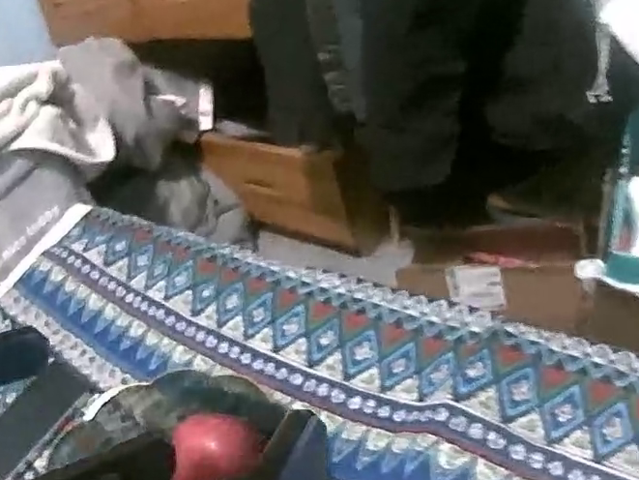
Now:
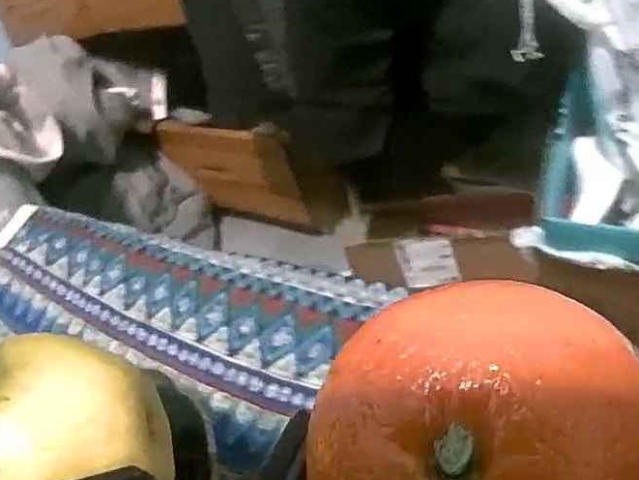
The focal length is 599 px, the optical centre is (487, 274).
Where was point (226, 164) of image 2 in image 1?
[272, 179]
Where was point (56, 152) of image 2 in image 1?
[108, 154]
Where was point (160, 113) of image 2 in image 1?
[206, 124]
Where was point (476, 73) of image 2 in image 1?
[541, 110]
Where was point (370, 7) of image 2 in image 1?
[449, 39]
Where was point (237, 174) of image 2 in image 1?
[281, 191]
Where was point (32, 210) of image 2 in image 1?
[85, 209]
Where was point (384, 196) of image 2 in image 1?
[430, 222]
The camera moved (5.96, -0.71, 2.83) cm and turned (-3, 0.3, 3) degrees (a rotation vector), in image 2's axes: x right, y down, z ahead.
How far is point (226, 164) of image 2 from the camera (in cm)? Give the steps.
In image 1: (272, 179)
Lens distortion: too large to triangulate
Estimated depth ≈ 96.6 cm
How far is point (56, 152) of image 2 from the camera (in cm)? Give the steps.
In image 1: (108, 154)
Lens distortion: too large to triangulate
Estimated depth ≈ 66.1 cm
